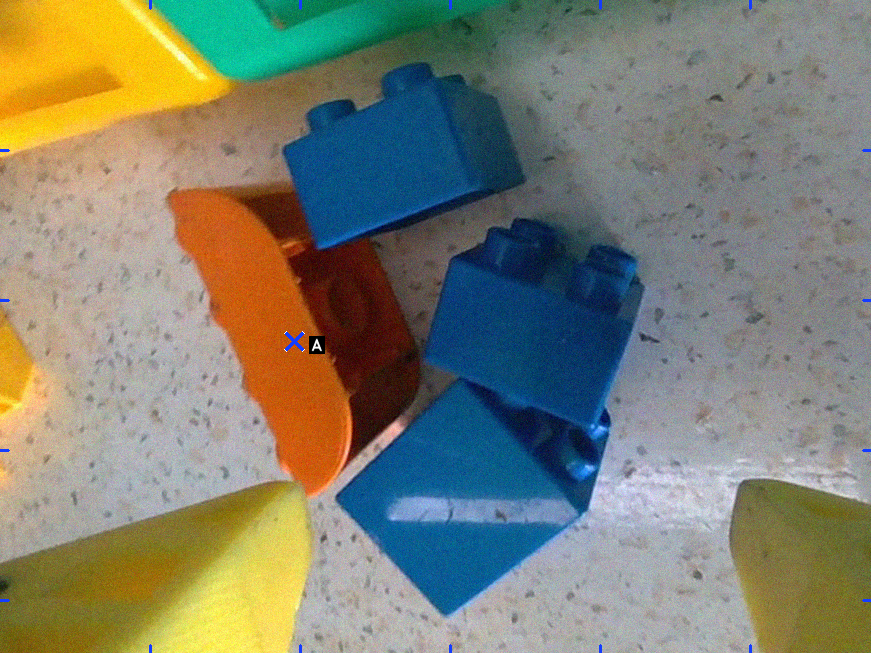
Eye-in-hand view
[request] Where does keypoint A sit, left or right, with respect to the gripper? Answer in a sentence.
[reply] For keypoint A, it's left.
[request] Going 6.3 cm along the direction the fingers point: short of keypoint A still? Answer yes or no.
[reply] no
